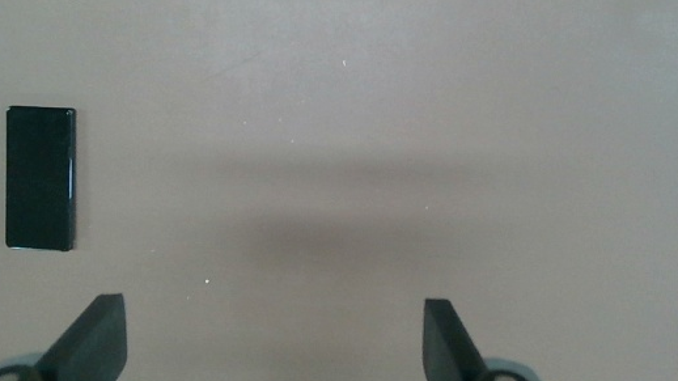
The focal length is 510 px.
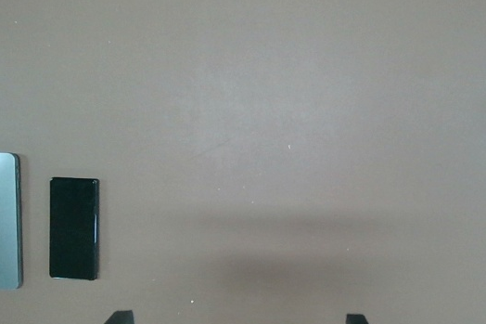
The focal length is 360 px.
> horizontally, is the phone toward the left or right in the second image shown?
Left
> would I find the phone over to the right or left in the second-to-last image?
Left
